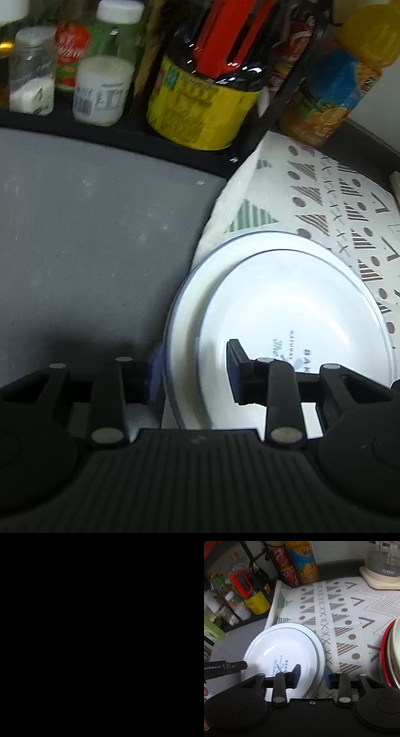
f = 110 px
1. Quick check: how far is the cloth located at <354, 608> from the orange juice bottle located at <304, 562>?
I'd say 22.8 centimeters.
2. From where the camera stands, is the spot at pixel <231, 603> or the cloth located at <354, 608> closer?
The cloth located at <354, 608> sits closer.
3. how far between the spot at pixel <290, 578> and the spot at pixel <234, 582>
About 21.8 centimeters apart.
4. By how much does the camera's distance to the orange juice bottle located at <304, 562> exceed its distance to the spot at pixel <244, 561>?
It's 8.0 centimeters deeper.
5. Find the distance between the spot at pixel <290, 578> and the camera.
The spot at pixel <290, 578> sits about 39.3 centimeters away.
